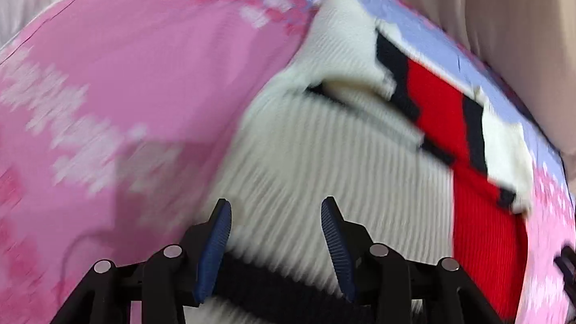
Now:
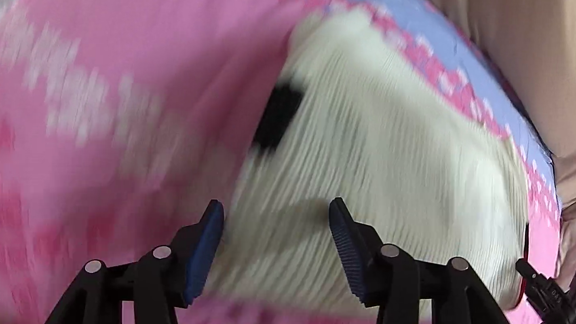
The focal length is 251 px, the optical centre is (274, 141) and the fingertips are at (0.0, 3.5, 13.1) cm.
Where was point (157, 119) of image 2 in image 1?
[172, 167]
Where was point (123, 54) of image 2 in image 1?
[132, 97]
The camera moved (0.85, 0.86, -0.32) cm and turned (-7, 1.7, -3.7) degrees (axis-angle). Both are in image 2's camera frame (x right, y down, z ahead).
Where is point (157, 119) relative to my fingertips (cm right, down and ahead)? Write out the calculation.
Same point in image 1: (172, 167)
Lens distortion: too large to triangulate
Depth ~ 17.0 cm
Right of the camera ~ -8.5 cm
Down from the camera ~ -1.6 cm
From the fingertips = (right, down, depth) - fingertips = (-8.5, -1.6, 17.0) - (0.0, 3.5, 13.1) = (-8.5, -5.1, 3.9) cm
Would closing now pinch that exact spot? no
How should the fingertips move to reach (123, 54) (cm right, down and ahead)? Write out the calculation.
Same point in image 1: (132, 97)
Lens distortion: too large to triangulate
Depth ~ 18.1 cm
Right of the camera ~ -13.2 cm
Down from the camera ~ -7.6 cm
From the fingertips = (right, down, depth) - fingertips = (-13.2, -7.6, 18.1) - (0.0, 3.5, 13.1) = (-13.2, -11.1, 5.0) cm
Would closing now pinch that exact spot? no
